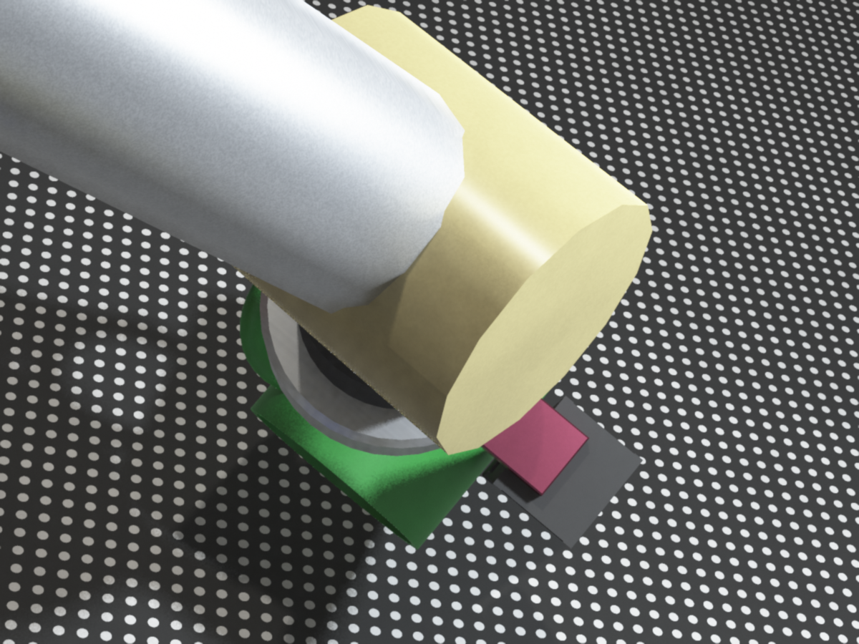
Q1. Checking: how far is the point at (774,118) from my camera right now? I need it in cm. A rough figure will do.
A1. The estimated depth of the point at (774,118) from the camera is 106 cm.

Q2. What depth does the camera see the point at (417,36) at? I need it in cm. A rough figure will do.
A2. The point at (417,36) is at a depth of 42 cm.

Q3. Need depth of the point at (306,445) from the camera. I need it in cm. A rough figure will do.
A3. The depth at the point at (306,445) is 66 cm.

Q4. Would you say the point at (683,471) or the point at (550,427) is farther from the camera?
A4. In this photo, of the point at (683,471) and the point at (550,427), the more distant one is the point at (683,471).

